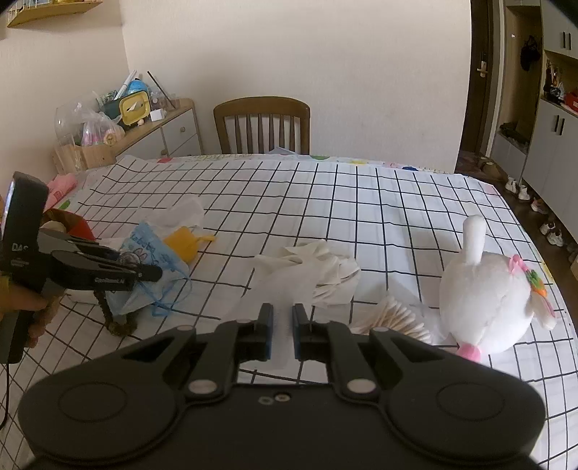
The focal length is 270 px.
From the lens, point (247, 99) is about 992 millimetres away.
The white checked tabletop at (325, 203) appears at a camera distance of 405 millimetres.
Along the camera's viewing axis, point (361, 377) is 60 millimetres out.
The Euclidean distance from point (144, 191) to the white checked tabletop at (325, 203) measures 362 millimetres.
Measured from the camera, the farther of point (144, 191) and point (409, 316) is point (144, 191).
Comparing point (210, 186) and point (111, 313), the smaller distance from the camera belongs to point (111, 313).
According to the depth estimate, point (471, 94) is 1907 millimetres from the camera.
